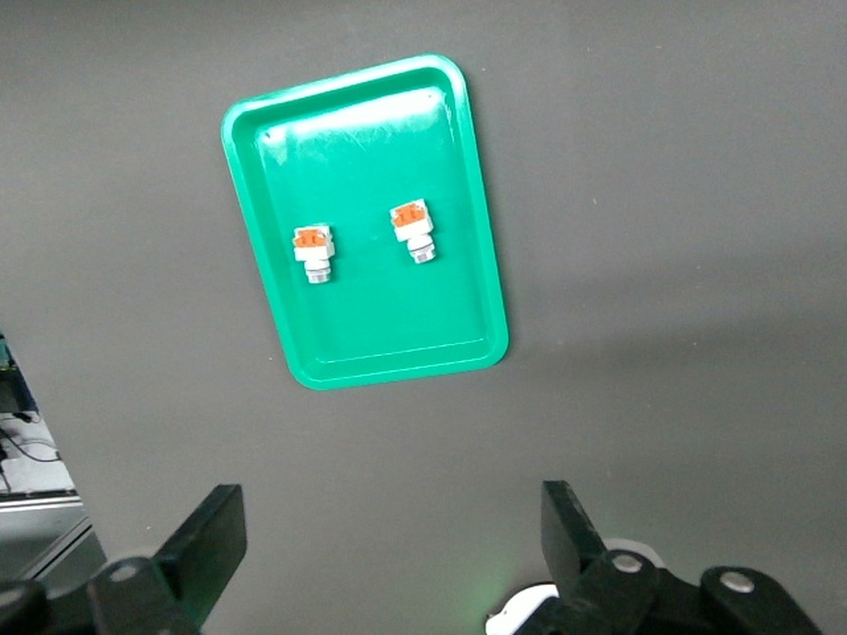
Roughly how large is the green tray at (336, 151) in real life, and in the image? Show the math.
Physical size ~ 33.1 cm
Opposite edges: (338, 77), (390, 380)
Size in the image = sqrt((390 - 338)**2 + (380 - 77)**2) = 307 px
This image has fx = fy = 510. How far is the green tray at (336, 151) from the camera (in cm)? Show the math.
Depth = focal length * physical size / size in the image = 510 * 33.1 / 307 = 55.0 cm
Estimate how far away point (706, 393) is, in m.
0.585
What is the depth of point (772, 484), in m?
0.607
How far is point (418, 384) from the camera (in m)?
0.630
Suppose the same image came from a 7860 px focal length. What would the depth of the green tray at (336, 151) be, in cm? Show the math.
Depth = focal length * physical size / size in the image = 7860 * 33.1 / 307 = 847.4 cm
